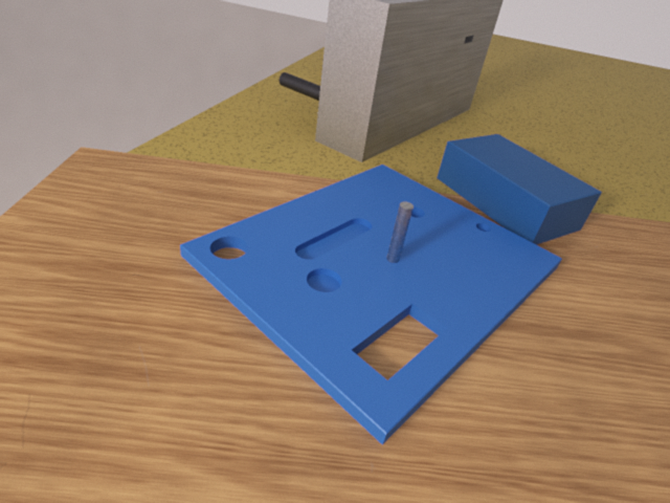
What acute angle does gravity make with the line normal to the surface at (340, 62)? 90 degrees
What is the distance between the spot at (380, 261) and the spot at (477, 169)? 12.7 cm
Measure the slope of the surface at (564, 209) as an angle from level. 90 degrees
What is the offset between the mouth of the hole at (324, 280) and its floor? 0.5 cm
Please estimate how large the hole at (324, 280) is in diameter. 2.0 cm
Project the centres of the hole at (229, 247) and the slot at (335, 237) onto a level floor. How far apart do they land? 6.5 cm
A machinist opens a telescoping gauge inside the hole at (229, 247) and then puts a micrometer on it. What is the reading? 2.1 cm
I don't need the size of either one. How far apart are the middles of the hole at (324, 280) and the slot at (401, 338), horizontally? 5.4 cm
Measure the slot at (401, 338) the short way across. 2.2 cm
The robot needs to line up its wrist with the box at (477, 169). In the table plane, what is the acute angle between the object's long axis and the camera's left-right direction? 60 degrees
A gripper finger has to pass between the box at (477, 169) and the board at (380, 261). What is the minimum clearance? 0.7 cm
